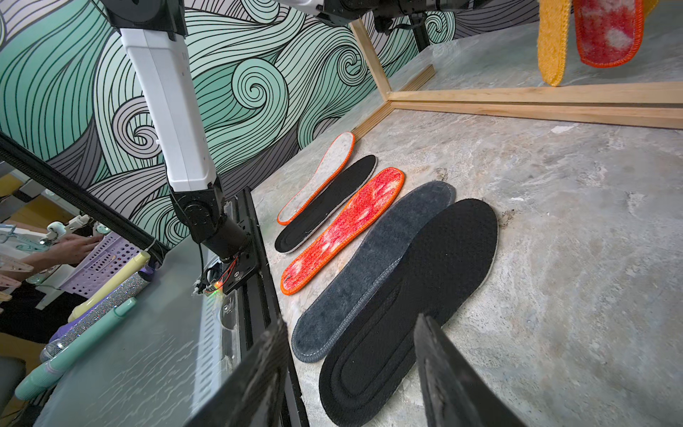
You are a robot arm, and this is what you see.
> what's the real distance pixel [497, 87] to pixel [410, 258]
35.0 cm
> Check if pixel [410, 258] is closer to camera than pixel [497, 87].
yes
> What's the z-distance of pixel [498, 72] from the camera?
44.6 cm
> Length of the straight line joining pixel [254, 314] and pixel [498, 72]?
57.1 cm
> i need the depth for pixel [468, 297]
21.2 cm
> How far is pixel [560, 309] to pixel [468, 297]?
6.1 cm
